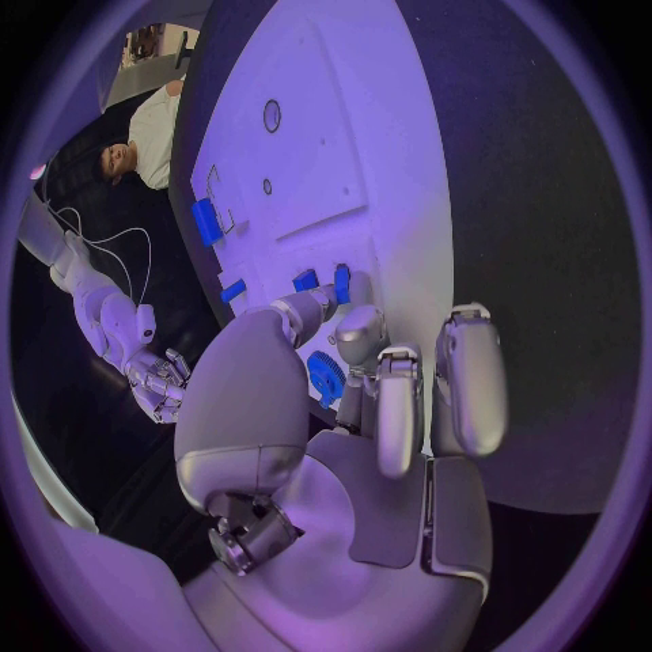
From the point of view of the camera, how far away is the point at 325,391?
24.7 centimetres

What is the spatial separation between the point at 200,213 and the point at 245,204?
0.11 m

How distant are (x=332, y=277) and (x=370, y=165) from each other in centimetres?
7.7

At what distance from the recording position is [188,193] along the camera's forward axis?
0.32 m

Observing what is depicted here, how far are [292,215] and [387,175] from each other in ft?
0.29

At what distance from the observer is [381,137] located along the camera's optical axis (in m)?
0.09

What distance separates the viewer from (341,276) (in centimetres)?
13.6

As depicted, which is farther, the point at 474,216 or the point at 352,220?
the point at 352,220

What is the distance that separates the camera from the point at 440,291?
0.11 meters

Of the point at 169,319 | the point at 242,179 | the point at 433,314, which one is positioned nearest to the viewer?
the point at 433,314

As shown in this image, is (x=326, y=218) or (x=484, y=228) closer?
(x=484, y=228)

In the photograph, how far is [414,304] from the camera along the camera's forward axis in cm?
12.7

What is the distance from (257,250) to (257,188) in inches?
2.74

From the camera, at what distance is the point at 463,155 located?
2.60 inches

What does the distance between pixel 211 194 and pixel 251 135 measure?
12.9 cm

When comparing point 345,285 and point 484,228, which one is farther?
point 345,285

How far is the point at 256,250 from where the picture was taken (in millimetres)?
222

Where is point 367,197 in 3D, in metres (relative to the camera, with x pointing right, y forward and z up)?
(0.026, 0.110, 0.069)

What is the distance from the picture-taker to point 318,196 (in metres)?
0.13

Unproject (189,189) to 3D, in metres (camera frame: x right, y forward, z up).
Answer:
(-0.318, 0.307, 0.252)

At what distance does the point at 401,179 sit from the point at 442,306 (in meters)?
0.07

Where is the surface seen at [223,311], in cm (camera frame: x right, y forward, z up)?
(-31.9, 50.8, 3.7)

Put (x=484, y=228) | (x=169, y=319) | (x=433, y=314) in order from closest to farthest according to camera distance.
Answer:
(x=484, y=228)
(x=433, y=314)
(x=169, y=319)
